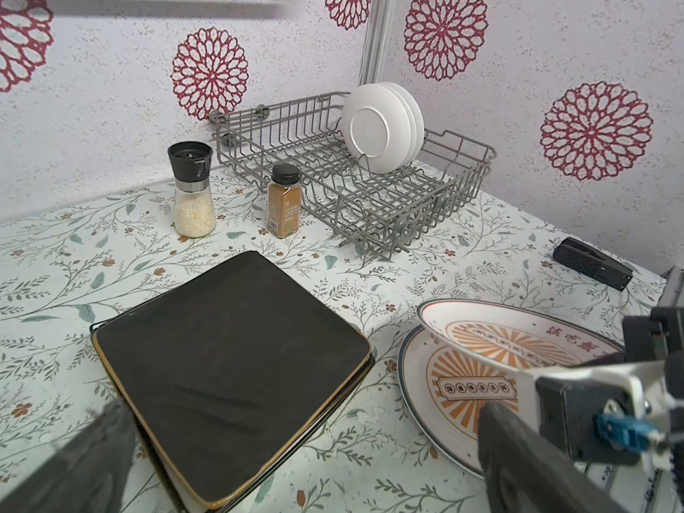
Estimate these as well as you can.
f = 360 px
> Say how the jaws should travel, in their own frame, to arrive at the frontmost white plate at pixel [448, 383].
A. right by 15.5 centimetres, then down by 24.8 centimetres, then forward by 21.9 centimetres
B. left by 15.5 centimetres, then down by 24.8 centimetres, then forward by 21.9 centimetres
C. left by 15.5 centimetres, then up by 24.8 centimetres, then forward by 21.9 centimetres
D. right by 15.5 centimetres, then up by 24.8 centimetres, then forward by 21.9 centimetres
A.
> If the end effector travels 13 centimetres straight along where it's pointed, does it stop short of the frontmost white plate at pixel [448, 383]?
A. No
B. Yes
B.
